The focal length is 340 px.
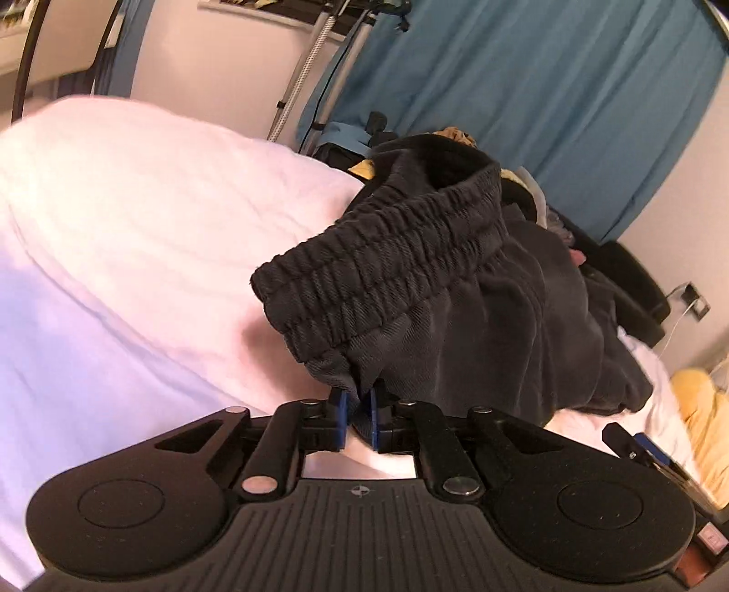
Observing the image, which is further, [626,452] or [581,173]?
[581,173]

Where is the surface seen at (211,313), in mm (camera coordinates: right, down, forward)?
(-110, 5, 238)

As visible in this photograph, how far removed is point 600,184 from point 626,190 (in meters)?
0.192

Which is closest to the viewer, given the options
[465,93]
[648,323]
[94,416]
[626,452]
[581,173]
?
[94,416]

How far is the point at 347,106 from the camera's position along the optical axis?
1.216 meters

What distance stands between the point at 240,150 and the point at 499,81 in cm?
126.0

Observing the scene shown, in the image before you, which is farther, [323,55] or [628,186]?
[628,186]

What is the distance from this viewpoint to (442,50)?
1048 millimetres

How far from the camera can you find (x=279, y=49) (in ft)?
3.572

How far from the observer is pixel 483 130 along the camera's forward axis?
1.272 m

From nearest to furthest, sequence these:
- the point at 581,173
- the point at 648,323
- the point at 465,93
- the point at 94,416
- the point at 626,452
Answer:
the point at 94,416, the point at 626,452, the point at 648,323, the point at 465,93, the point at 581,173

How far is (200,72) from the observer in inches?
44.36

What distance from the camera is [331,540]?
48 millimetres

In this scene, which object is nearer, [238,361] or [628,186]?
[238,361]

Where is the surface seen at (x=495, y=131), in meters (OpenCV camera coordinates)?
(0.591, -0.761, 1.266)

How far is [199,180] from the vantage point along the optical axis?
0.325 meters

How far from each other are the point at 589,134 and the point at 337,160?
120.7cm

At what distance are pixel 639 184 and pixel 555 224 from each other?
664 mm

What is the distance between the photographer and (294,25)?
102.1 centimetres

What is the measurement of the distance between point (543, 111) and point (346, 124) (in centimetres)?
86.2

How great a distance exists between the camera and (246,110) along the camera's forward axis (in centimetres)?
126.3

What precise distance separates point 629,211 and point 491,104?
1017 millimetres

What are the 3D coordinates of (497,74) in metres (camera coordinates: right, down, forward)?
(0.568, -0.956, 1.087)
